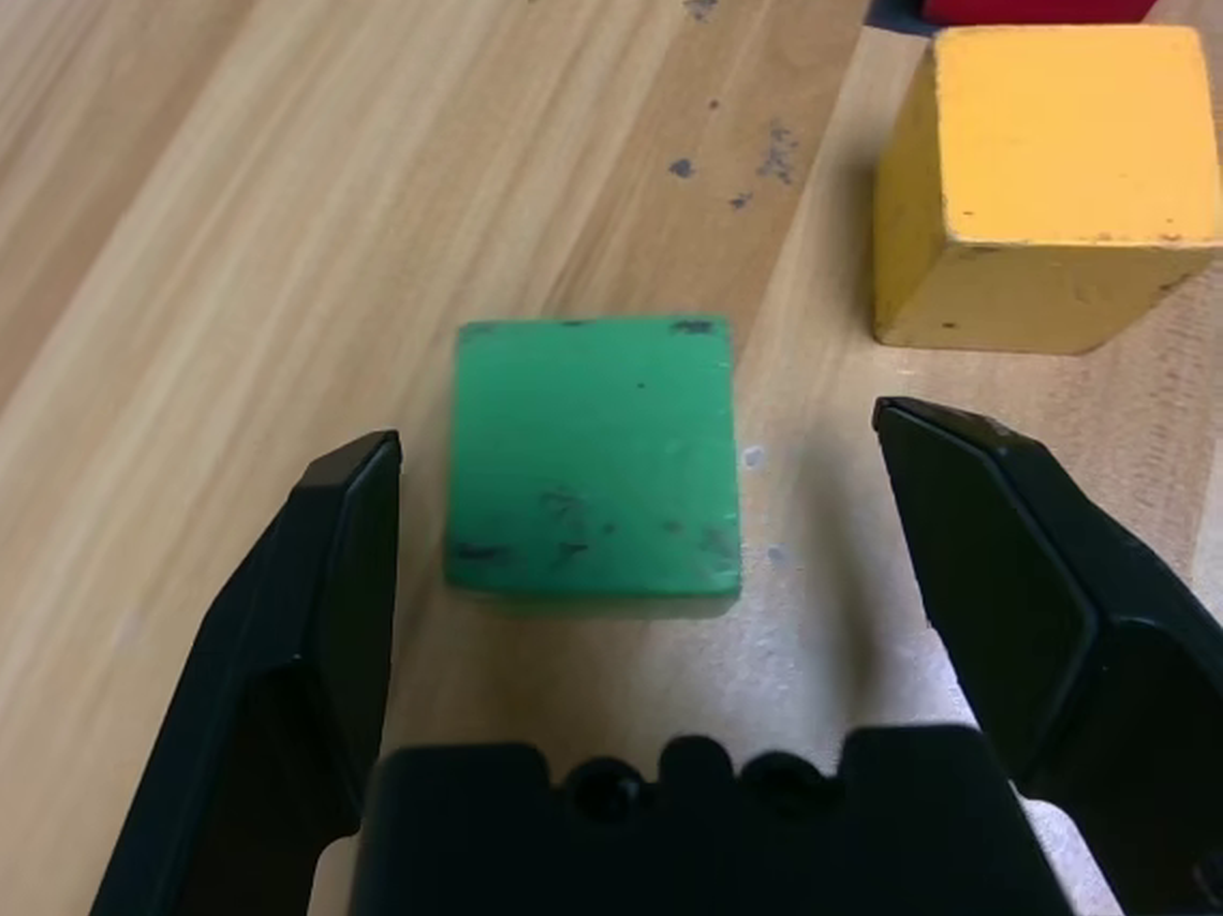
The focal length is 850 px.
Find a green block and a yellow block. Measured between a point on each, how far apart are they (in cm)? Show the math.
Green block: at (591, 438), depth ≈ 11.9 cm
Yellow block: at (1048, 200), depth ≈ 12.1 cm
Offset in the image plane ≈ 7.5 cm
Depth offset = 12.1 - 11.9 = 0.2 cm
Distance = sqrt(offset in the image plane^2 + depth offset^2) = sqrt(7.5^2 + 0.2^2) = 7.5 cm
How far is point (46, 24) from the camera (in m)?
0.216
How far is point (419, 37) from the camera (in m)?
0.200
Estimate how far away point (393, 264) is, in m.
0.180
